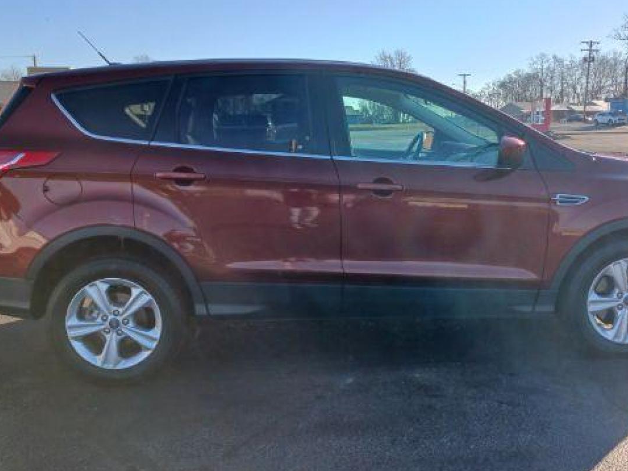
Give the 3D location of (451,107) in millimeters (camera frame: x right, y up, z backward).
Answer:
(880, 820, -4101)

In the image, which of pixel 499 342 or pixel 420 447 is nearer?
pixel 420 447

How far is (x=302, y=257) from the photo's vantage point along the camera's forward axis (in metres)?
3.95

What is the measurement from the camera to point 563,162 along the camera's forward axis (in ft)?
13.3

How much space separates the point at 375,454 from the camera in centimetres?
316

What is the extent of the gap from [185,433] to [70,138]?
6.11 feet

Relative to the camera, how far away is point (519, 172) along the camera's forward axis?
3989 mm

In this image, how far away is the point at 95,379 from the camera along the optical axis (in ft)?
13.2

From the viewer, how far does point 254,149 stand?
3938 mm

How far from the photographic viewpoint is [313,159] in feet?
12.9

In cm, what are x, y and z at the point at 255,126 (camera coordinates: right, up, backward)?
(-36, 67, -400)

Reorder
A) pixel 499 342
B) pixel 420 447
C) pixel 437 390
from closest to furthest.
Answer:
pixel 420 447 → pixel 437 390 → pixel 499 342

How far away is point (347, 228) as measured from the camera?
391cm

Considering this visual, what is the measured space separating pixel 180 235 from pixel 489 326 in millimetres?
2522

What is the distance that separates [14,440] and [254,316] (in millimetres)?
1448

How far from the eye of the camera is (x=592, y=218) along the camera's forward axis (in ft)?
13.1

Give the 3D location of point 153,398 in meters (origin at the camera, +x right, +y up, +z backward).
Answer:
(-0.96, -0.98, -3.89)

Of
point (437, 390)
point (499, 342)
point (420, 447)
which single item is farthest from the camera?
point (499, 342)

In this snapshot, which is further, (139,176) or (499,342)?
(499,342)

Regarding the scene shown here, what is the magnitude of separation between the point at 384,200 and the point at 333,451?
4.92ft

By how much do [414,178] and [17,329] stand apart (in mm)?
3368

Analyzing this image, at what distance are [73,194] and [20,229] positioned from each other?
39cm

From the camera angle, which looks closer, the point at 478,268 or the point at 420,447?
the point at 420,447
